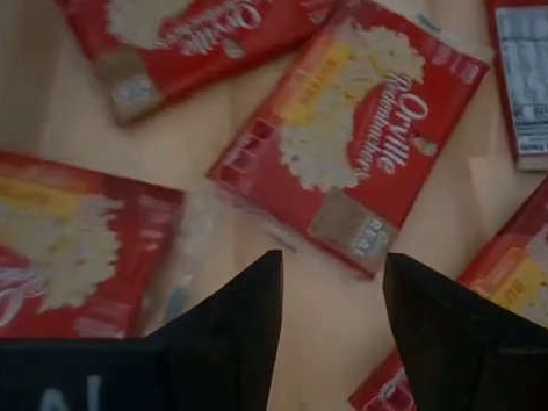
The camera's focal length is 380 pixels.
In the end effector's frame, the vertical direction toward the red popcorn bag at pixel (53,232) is down.
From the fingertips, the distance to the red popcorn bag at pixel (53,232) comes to 15.5 cm.
